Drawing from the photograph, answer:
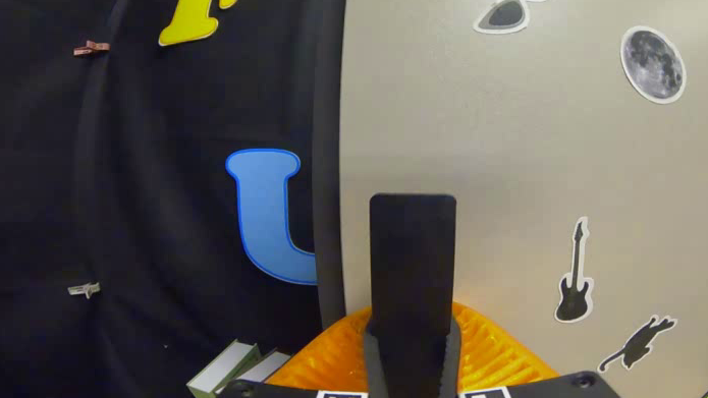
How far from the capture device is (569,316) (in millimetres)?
118

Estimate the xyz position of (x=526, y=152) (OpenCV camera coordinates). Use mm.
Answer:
(66, -19, 113)

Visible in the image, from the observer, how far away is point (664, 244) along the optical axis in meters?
0.102

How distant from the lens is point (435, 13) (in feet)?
0.370

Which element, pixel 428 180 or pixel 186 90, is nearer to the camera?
pixel 428 180

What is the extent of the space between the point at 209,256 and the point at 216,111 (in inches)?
13.89

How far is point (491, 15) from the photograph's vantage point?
108 mm

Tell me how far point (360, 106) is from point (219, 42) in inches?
25.52

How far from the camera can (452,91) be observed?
0.116m

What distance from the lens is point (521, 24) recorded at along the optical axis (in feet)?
0.347

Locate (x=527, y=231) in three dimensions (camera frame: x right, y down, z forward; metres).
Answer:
(0.068, 0.017, 0.117)

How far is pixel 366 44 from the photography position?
0.120m

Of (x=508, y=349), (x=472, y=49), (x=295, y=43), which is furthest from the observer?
(x=295, y=43)

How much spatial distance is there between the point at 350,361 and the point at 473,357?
3.8 cm

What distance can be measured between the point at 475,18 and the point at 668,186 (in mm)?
127

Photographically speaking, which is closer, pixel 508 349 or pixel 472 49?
pixel 508 349

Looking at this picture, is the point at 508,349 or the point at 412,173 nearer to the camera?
the point at 508,349

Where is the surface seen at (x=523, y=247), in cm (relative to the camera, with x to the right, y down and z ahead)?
(6.7, 2.4, 11.8)

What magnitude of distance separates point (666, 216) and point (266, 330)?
0.800 metres

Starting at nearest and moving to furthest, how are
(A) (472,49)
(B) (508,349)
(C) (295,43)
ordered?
1. (B) (508,349)
2. (A) (472,49)
3. (C) (295,43)

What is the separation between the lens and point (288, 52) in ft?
1.938

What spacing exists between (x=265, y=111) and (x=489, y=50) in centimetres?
57.9

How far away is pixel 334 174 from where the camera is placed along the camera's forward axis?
0.128 meters
